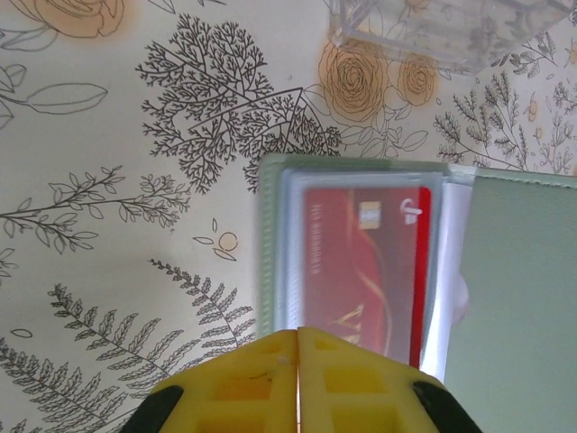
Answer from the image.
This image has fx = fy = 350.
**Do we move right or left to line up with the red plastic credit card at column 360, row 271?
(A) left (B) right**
B

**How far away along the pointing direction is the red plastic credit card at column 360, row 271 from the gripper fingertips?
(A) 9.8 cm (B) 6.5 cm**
B

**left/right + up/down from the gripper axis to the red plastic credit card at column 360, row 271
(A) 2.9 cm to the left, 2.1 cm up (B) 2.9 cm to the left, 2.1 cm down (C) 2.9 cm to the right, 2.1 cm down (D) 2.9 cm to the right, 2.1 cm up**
C

